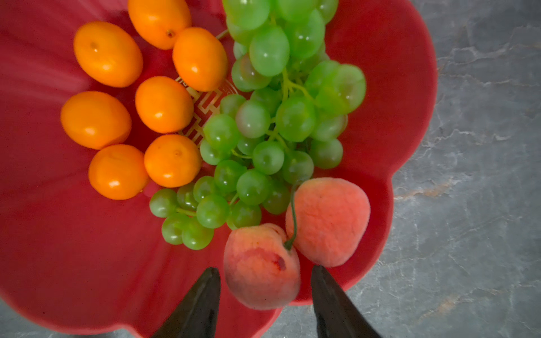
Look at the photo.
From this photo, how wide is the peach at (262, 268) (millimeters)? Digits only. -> 35
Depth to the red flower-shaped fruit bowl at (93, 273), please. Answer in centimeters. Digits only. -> 11.2
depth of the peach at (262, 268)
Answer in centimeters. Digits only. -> 8.5
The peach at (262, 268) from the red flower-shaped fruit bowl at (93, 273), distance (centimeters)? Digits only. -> 10.5
